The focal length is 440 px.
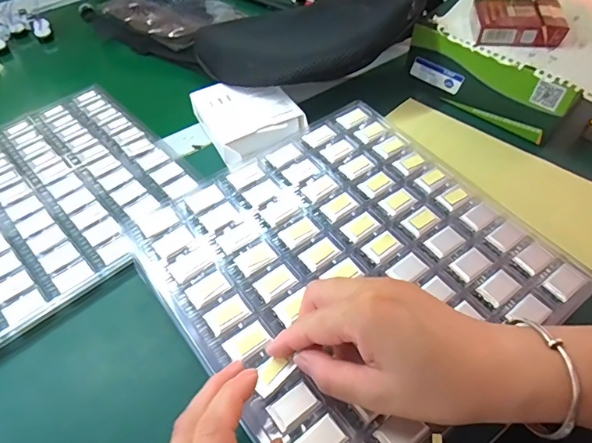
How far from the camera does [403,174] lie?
396mm

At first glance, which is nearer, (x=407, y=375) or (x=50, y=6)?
(x=407, y=375)

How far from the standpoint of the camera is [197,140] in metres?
0.51

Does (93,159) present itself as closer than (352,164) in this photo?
No

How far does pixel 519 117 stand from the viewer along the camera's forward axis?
19.37 inches

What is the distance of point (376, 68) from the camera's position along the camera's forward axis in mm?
576

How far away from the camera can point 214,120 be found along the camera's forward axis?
1.621 feet

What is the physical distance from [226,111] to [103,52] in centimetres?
29.4

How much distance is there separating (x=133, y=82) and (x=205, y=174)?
28.4 cm

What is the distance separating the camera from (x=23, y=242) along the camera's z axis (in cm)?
40.1

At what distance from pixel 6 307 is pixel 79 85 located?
0.42 meters

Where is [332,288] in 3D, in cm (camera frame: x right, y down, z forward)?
(2.3, 4.1, 26.7)

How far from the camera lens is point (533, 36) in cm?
46.7

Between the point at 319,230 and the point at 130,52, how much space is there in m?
0.47

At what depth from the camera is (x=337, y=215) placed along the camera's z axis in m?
0.37

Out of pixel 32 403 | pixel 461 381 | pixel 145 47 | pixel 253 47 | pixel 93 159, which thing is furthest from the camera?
pixel 145 47

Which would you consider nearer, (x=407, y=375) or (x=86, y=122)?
(x=407, y=375)

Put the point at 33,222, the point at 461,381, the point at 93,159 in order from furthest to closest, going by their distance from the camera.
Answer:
the point at 93,159 → the point at 33,222 → the point at 461,381

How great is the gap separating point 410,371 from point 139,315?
256mm

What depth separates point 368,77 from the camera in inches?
23.16

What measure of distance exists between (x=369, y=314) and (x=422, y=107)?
0.38m

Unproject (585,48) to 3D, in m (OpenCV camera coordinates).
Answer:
(0.306, -0.182, 0.465)

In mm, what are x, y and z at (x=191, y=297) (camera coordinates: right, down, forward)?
(-77, 56, 322)
